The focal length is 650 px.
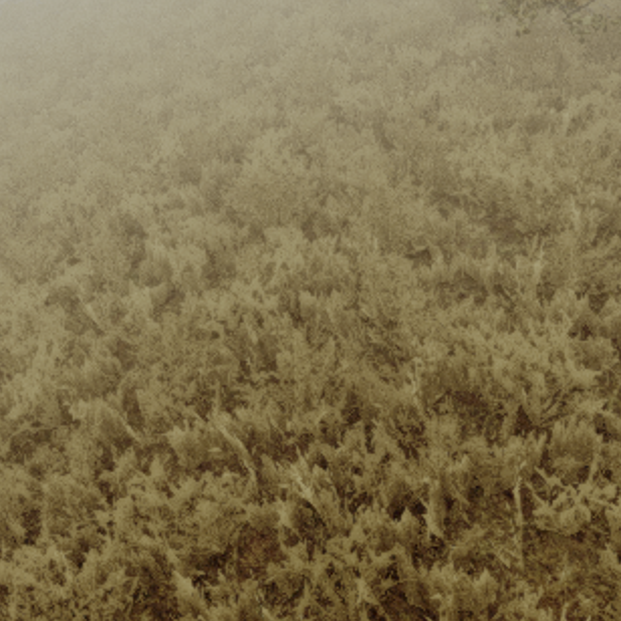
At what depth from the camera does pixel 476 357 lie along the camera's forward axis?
409 centimetres

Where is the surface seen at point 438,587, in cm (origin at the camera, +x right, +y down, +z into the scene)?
(55, 125, 352)

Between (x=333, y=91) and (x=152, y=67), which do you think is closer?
(x=333, y=91)

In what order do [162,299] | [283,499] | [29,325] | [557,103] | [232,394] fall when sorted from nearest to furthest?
[283,499] < [232,394] < [29,325] < [162,299] < [557,103]

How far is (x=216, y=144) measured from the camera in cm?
732

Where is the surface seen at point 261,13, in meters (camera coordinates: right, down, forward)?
(-0.82, -5.16, 10.50)

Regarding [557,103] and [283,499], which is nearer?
[283,499]

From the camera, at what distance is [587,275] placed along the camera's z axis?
4978 millimetres

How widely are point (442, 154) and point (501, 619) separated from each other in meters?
3.69

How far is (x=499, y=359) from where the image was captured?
397 centimetres

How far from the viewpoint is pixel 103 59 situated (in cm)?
1031

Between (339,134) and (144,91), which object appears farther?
(144,91)

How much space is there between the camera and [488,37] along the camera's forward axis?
788cm

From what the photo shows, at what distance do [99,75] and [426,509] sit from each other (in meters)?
8.82

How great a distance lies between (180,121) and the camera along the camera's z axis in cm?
711

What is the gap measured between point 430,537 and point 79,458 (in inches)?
85.6

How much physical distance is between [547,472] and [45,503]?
2.92m

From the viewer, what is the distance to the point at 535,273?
4808mm

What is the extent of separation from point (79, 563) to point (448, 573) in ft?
7.06

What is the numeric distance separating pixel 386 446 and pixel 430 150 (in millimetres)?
3558

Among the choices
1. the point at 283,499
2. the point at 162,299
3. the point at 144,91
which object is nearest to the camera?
the point at 283,499

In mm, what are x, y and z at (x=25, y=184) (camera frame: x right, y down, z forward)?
(-3540, -1548, 7407)

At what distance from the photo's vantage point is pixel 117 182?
6576mm
